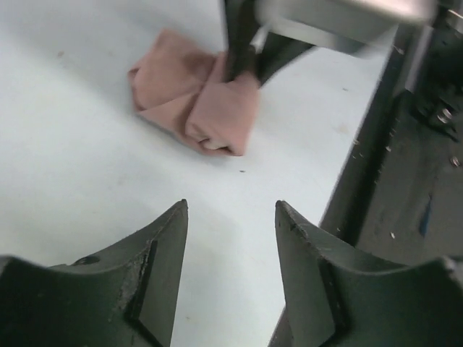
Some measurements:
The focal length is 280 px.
Q1. Test item: indicate whether the soft pale pink-beige cloth underwear located at <182, 95> is located left or right of the gripper.
A1. left

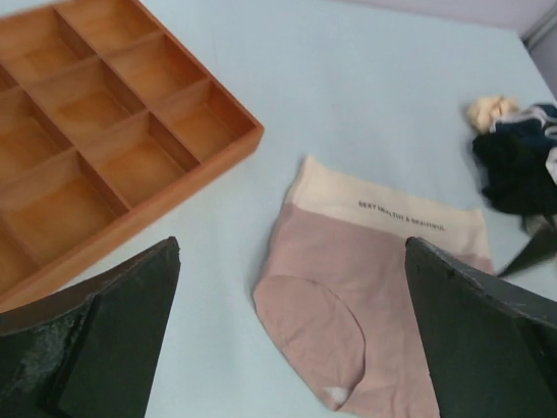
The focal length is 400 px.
Q2. Test item: indicate whether the soft pale pink-beige cloth underwear located at <331, 295> is located left or right of the gripper.
A2. right

